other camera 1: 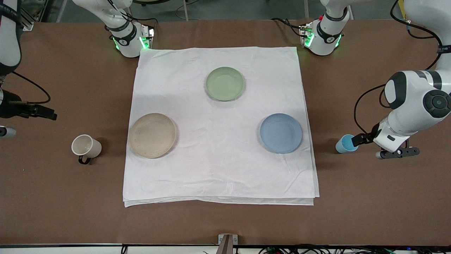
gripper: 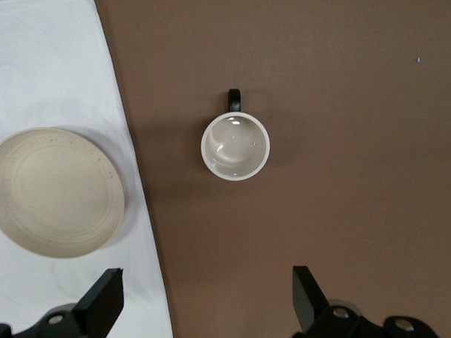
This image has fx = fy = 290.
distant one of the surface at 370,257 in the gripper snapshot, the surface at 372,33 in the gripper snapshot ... The surface at 370,257 in the gripper snapshot.
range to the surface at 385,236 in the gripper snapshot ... 53 cm.
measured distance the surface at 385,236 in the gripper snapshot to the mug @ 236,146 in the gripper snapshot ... 33 cm.
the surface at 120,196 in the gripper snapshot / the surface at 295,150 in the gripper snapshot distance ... 31 cm.
